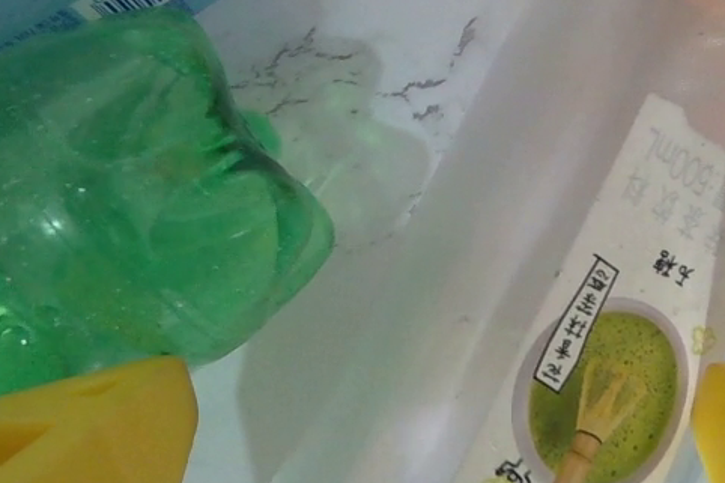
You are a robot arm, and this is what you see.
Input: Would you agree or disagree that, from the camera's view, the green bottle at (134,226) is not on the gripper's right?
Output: Agree
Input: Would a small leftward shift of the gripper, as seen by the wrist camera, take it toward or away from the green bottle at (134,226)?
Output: Toward
